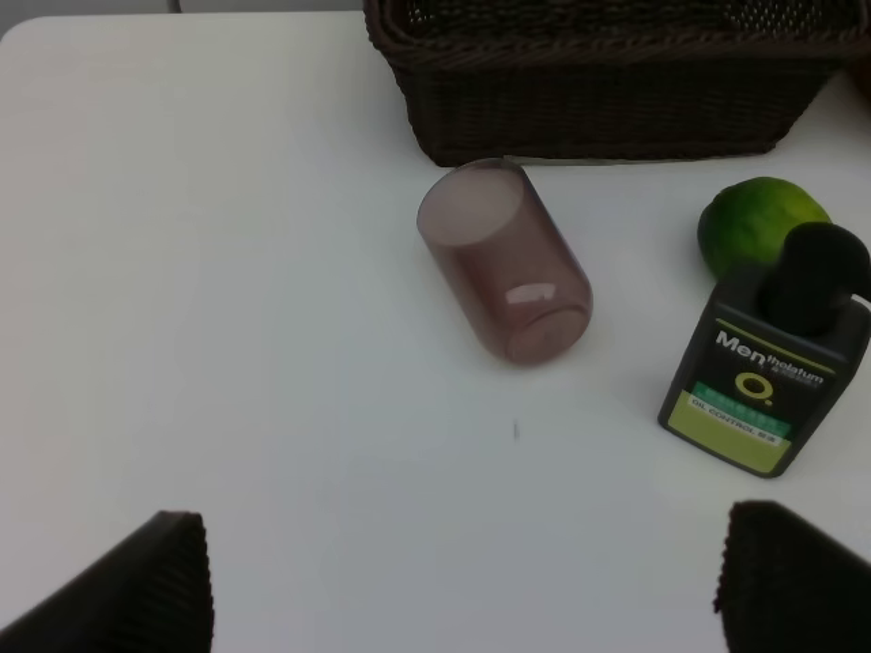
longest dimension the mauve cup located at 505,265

My estimate is 11.3 cm.

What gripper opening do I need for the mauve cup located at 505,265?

Looks like 6.1 cm.

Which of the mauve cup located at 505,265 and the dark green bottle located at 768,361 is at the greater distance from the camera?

The mauve cup is deeper.

